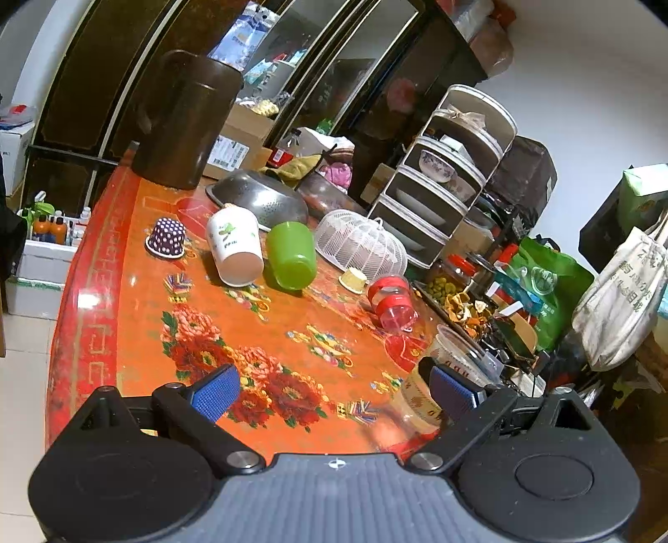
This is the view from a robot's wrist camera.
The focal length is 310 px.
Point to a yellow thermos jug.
yellow thermos jug not found

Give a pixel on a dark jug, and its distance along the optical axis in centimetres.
184,121, 46 centimeters

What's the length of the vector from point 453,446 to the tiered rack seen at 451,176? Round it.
roughly 80 centimeters

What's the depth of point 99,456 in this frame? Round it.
roughly 5 centimeters

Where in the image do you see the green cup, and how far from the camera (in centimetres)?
292,255, 40 centimeters

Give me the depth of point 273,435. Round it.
roughly 22 centimeters

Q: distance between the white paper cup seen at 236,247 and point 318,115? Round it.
roughly 119 centimeters

